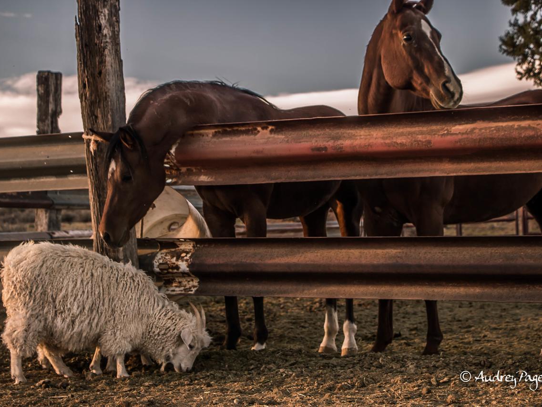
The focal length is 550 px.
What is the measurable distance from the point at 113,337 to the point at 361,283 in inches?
66.1

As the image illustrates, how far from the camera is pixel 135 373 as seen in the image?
372 cm

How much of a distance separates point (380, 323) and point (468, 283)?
1.27 m

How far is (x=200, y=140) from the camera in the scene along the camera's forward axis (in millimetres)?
3909

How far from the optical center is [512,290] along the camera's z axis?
337cm

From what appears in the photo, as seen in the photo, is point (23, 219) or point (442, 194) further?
point (23, 219)

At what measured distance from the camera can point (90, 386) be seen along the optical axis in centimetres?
337

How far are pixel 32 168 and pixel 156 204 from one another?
168cm

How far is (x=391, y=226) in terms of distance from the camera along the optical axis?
4.71 metres

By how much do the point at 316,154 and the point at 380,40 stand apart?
4.68 ft

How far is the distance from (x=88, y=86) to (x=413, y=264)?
8.99 feet

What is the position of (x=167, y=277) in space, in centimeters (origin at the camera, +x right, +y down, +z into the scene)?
(-77, 55, 411)

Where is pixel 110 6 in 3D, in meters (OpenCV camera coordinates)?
(-1.23, -1.50, 4.26)

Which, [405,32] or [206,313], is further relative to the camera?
[206,313]

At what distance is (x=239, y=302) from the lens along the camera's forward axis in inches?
279

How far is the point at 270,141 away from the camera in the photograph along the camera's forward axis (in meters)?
3.72

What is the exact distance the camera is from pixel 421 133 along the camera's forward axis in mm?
3451

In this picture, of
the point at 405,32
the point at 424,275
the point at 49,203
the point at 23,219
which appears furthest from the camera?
the point at 23,219

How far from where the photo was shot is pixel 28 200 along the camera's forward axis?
8920 mm

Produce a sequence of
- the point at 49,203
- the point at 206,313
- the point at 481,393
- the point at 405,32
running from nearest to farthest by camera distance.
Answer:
1. the point at 481,393
2. the point at 405,32
3. the point at 206,313
4. the point at 49,203

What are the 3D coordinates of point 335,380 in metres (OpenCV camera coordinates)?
(0.38, 1.04, 3.25)

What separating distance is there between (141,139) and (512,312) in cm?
520

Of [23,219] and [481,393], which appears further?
[23,219]
